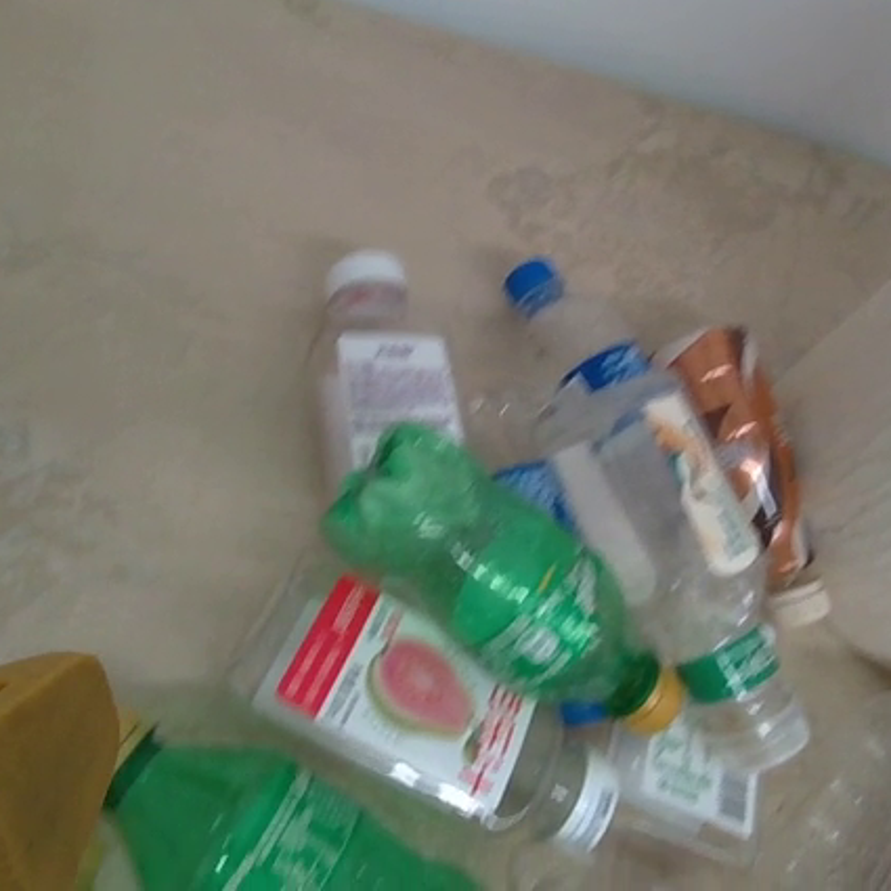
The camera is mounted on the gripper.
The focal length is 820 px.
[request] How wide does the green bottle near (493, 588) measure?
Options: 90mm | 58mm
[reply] 58mm
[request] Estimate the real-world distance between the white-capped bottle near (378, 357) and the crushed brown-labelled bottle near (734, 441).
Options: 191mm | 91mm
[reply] 191mm
